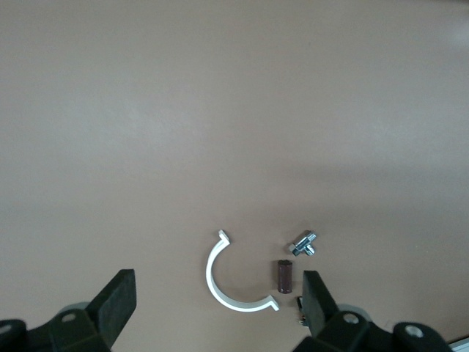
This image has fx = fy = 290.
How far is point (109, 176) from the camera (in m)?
0.57
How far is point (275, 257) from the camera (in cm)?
58.9
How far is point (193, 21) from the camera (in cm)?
53.7
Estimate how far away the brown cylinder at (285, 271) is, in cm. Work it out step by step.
Physical size: about 6.8 cm
Edge pixels: (285, 259), (285, 293)
Apparent size = 293 - 259 = 34 px
Depth = focal length * physical size / apparent size = 290 * 6.8 / 34 = 58.0 cm
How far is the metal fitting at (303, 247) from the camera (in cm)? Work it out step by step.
Physical size: about 5.6 cm
Edge pixels: (295, 255), (316, 236)
Apparent size = sqrt((316 - 295)^2 + (255 - 236)^2) = 28 px
Depth = focal length * physical size / apparent size = 290 * 5.6 / 28 = 58.0 cm
